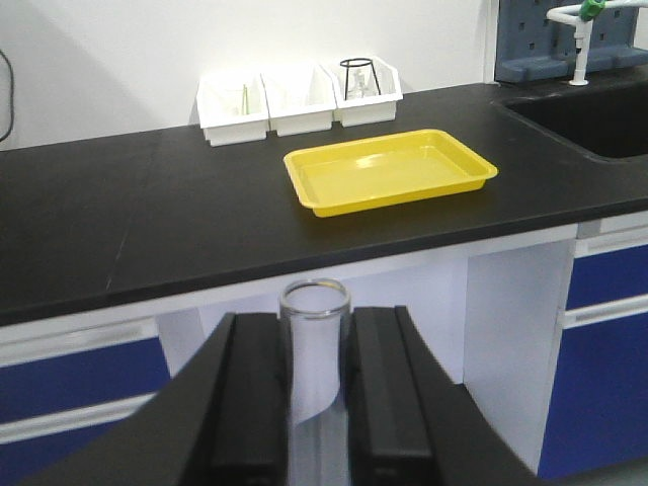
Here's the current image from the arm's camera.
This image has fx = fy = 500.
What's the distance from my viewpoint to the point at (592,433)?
roughly 103.5 centimeters

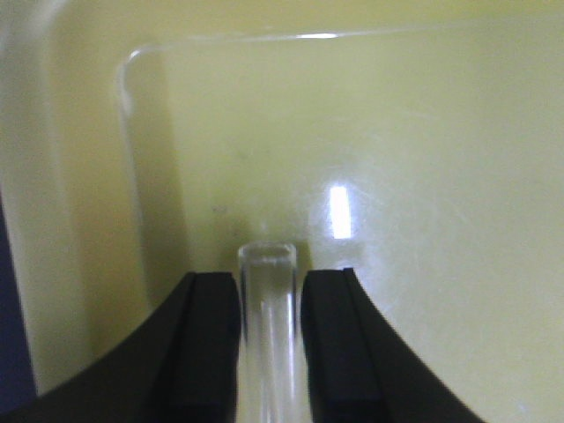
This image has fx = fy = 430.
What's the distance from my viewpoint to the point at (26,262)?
roughly 10.3 centimeters

